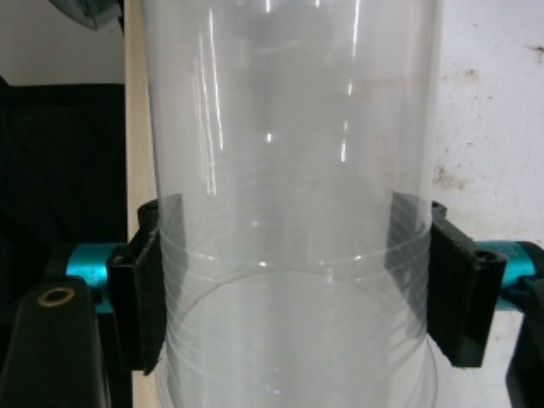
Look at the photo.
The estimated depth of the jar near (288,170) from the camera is 6.1 centimeters.
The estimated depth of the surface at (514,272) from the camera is 6.9 centimeters.
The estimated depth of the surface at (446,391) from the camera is 19.6 centimeters.
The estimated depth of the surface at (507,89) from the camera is 24.4 centimeters.
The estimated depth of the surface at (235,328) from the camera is 6.4 centimeters.
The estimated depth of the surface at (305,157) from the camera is 6.1 centimeters.
